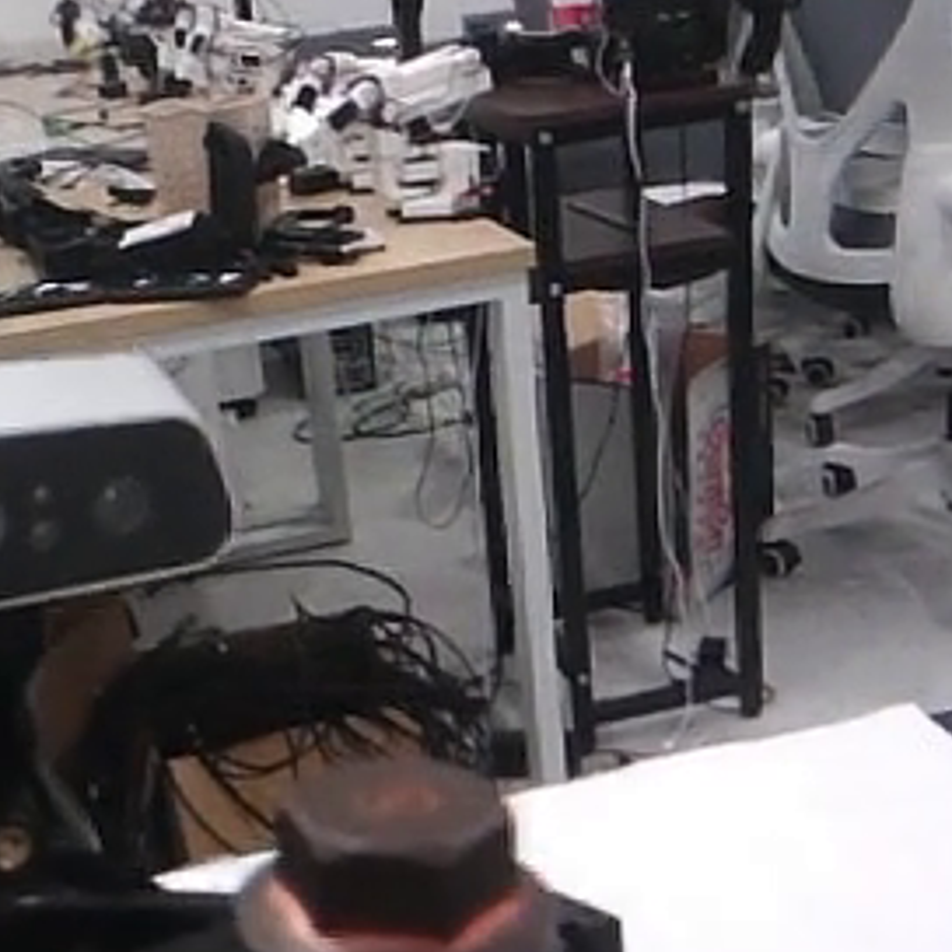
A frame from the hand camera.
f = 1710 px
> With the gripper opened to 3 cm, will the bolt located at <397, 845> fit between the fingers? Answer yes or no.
yes
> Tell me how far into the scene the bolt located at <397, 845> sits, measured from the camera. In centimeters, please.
11 cm
